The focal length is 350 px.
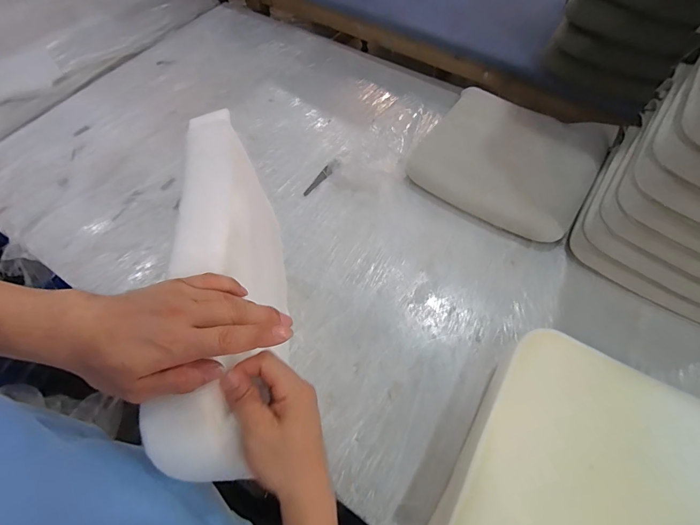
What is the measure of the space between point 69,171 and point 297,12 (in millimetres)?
1043

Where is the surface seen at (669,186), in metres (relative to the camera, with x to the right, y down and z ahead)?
(0.551, -0.132, 0.611)

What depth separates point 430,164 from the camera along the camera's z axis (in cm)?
98.3

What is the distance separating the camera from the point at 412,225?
36.55 inches

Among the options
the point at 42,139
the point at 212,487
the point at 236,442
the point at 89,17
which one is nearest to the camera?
the point at 236,442

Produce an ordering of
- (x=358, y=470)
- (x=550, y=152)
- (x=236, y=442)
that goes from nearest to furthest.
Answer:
(x=236, y=442)
(x=358, y=470)
(x=550, y=152)

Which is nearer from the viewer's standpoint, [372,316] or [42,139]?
[372,316]

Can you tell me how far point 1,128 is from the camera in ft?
3.690

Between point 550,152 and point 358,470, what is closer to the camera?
point 358,470

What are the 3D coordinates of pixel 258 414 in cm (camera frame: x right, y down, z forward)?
(-8.0, 13.3, 31.1)

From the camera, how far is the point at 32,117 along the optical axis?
116.0cm

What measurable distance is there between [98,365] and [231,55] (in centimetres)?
133.1

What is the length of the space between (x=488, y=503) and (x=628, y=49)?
1033 mm

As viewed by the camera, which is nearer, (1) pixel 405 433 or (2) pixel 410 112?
(1) pixel 405 433

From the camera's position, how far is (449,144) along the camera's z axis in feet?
3.200

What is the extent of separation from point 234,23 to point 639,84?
139.7 centimetres

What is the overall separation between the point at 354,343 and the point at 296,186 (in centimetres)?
47.8

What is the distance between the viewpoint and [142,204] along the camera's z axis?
3.224ft

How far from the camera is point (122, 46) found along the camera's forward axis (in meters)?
1.326

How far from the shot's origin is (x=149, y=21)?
145.7 centimetres

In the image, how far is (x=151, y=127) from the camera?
1122 mm

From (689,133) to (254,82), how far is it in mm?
1171

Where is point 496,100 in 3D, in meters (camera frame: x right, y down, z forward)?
(0.437, -0.481, 1.054)
